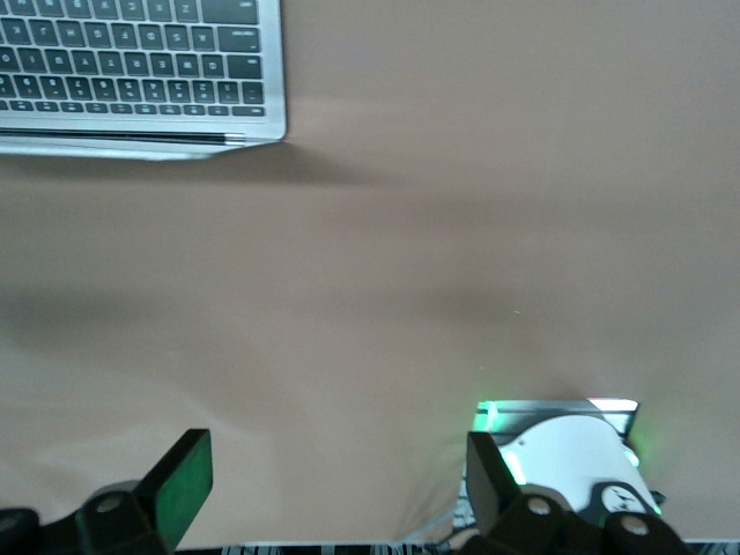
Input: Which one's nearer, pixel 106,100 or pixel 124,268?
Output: Of pixel 106,100 and pixel 124,268, the camera is closer to pixel 106,100.
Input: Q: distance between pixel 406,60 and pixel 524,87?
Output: The distance separating pixel 406,60 and pixel 524,87 is roughly 3.9 inches.
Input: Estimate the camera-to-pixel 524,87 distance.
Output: In this image, the depth of pixel 524,87 is roughly 14.3 inches.
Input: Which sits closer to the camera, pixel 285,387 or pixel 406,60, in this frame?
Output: Of pixel 285,387 and pixel 406,60, nearest the camera position is pixel 406,60.
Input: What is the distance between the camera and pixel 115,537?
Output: The camera sees pixel 115,537 at a depth of 3.7 inches.
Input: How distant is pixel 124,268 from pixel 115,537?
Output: Measured point to point, pixel 115,537 and pixel 124,268 are 14.9 inches apart.
